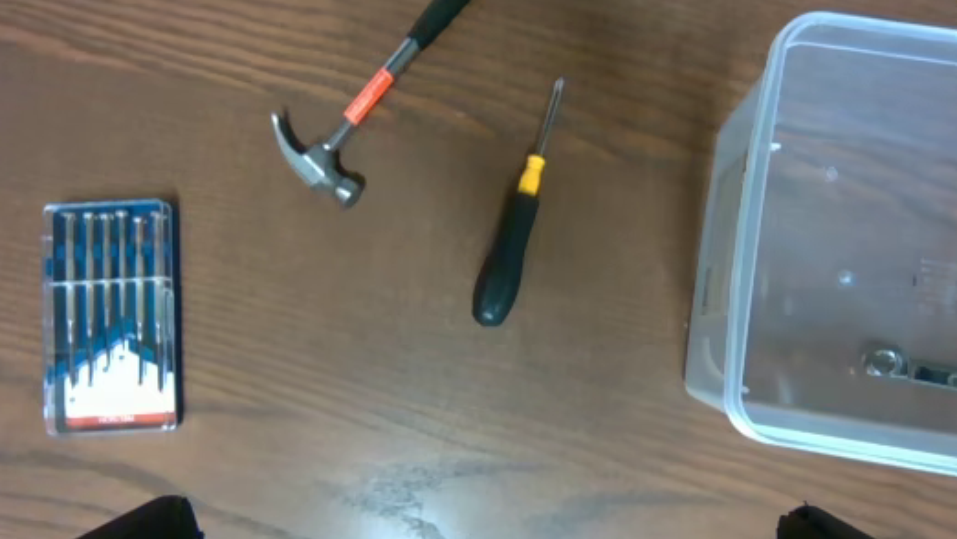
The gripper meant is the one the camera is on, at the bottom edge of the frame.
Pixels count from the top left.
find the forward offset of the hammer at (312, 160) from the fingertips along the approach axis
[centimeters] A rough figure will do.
28
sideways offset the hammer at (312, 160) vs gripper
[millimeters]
103 left
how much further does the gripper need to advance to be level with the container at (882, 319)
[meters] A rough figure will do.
0.24
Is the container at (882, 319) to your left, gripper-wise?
no
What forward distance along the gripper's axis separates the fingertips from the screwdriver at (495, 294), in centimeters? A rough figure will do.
24
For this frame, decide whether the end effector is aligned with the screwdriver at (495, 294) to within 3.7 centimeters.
no
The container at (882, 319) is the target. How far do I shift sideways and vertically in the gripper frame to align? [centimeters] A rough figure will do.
23 right / 8 down
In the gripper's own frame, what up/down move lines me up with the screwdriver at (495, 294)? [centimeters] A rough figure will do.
6 down
